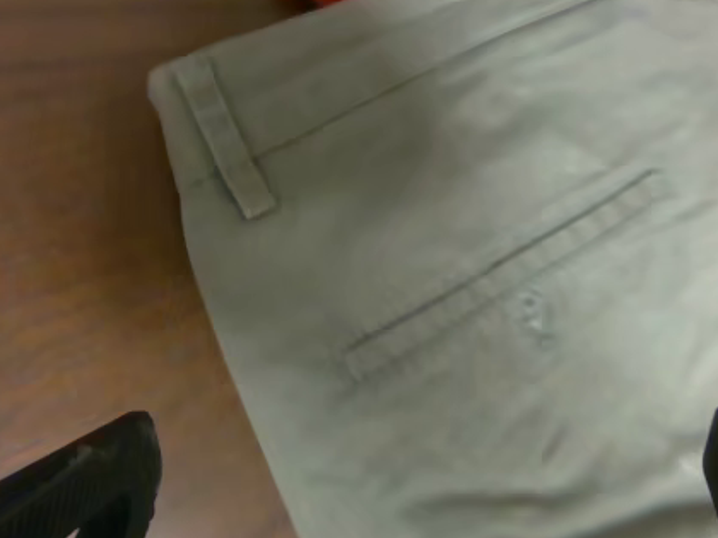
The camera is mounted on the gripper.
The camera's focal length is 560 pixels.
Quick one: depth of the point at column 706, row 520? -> 22.7 centimeters
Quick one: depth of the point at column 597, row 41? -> 21.0 centimeters
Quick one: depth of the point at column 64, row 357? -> 18.2 centimeters
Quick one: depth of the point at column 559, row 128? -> 20.7 centimeters
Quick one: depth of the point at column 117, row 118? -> 19.1 centimeters
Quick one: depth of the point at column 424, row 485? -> 20.0 centimeters
